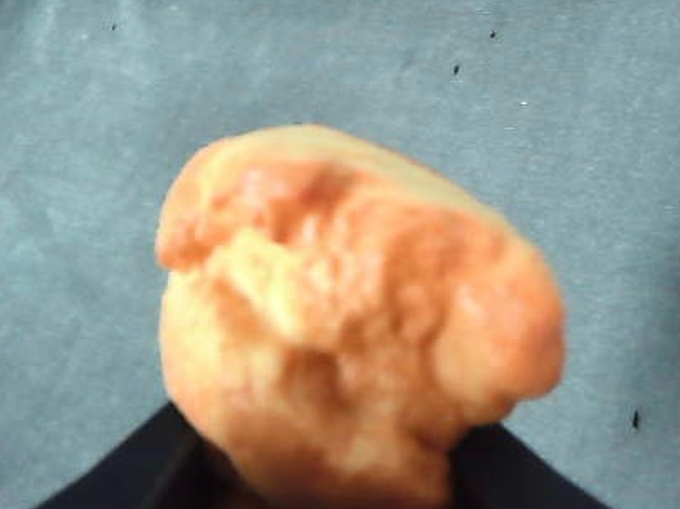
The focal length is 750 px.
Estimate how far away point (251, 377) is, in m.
0.08
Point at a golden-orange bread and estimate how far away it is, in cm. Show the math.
Location: (345, 323)
Edge pixels: (174, 183), (467, 430)
Span in the image = sqrt((467 - 174)^2 + (430 - 183)^2) = 383 px
Real span ≈ 4.5 cm
Depth = focal length * real span / span in the image = 750 * 4.5 / 383 = 8.8 cm
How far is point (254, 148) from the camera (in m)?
0.09
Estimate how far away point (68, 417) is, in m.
0.36
